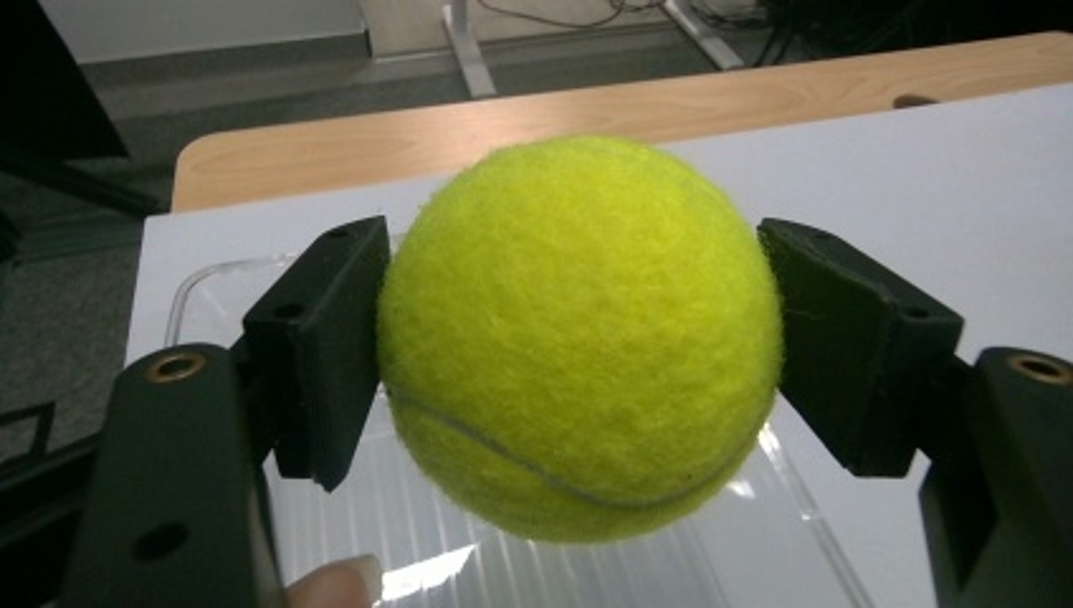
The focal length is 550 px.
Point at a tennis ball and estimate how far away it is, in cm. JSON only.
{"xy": [578, 325], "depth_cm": 6.0}
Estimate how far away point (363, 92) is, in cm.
154.2
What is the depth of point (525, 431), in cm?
6.2
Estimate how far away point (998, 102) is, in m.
0.412
